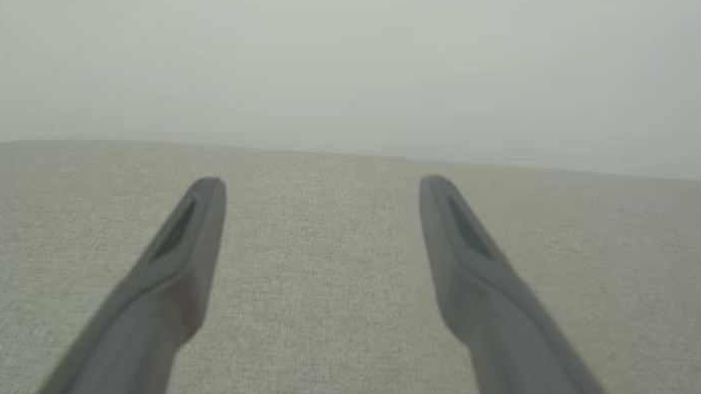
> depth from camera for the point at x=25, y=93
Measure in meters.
Approximately 0.609 meters.
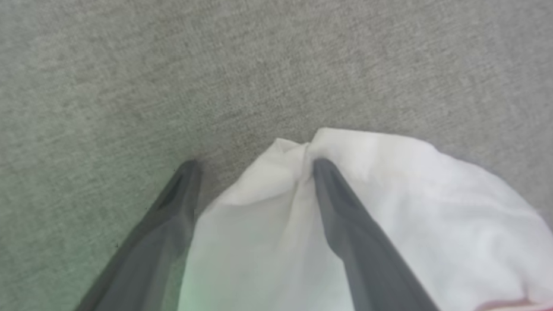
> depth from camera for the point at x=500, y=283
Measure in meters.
Approximately 0.114 meters.
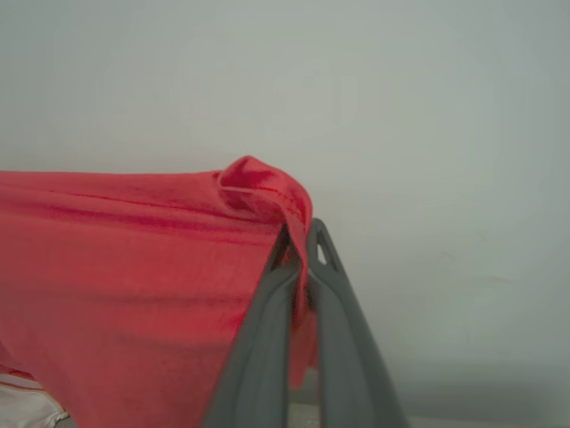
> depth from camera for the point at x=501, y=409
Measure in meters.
Approximately 0.365 meters.
